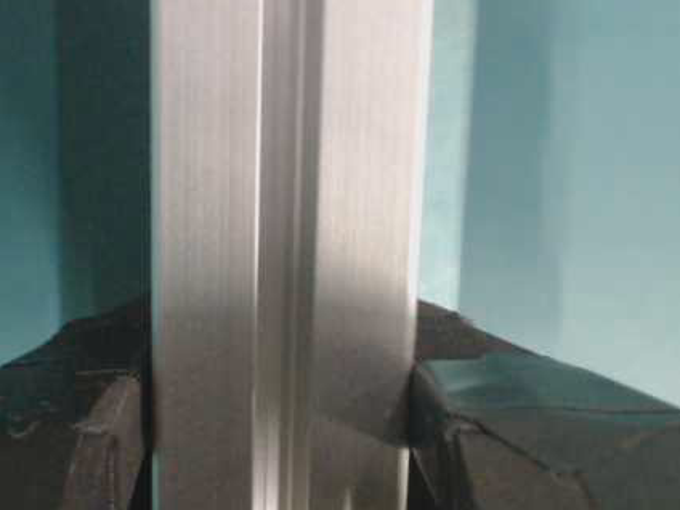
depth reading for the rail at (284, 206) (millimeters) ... 113
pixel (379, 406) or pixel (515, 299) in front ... pixel (379, 406)
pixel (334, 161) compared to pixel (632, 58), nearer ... pixel (334, 161)
